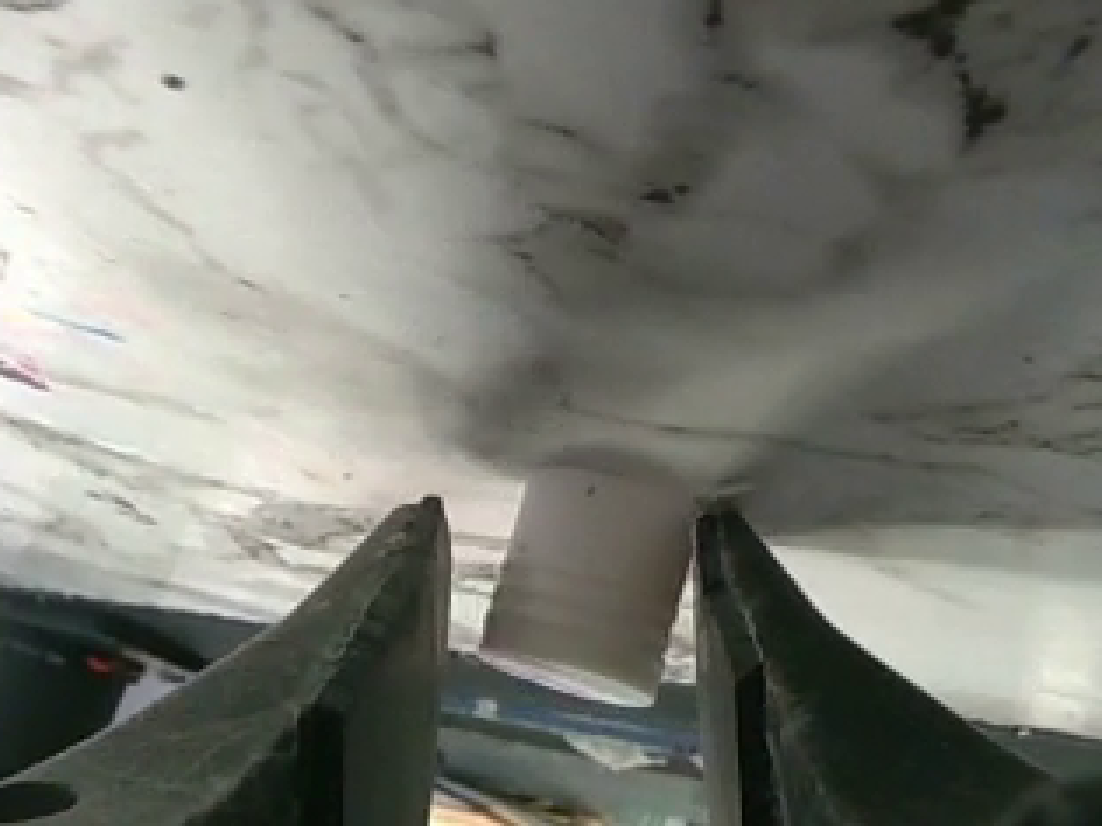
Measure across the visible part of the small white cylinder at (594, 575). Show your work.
Actual size ≈ 1.9 cm
Opposite edges: (504, 548), (678, 600)
Apparent size = √((678 - 504)² + (600 - 548)²) = 182 px
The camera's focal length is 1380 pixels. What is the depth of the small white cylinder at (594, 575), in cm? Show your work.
Distance = focal length · actual size / apparent size = 1380 · 1.9 / 182 = 14.4 cm
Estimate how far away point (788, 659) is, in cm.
9.9
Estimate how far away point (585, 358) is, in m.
0.11
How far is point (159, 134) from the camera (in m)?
0.10
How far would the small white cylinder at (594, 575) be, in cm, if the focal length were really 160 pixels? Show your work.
Distance = focal length · actual size / apparent size = 160 · 1.9 / 182 = 1.7 cm
